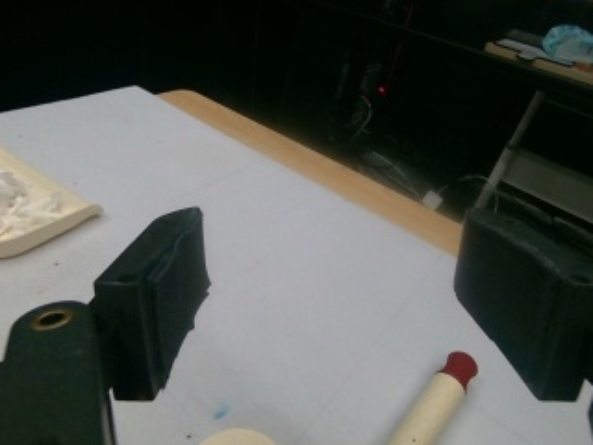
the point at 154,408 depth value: 241 millimetres
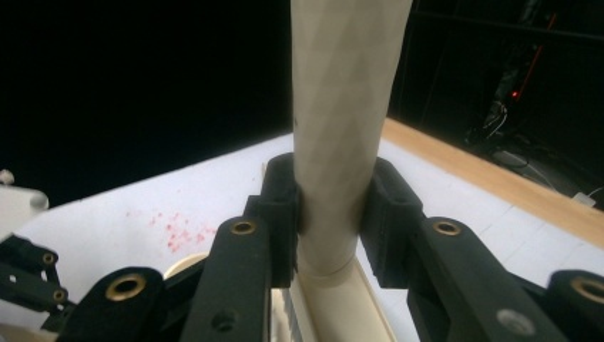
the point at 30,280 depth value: 170 millimetres
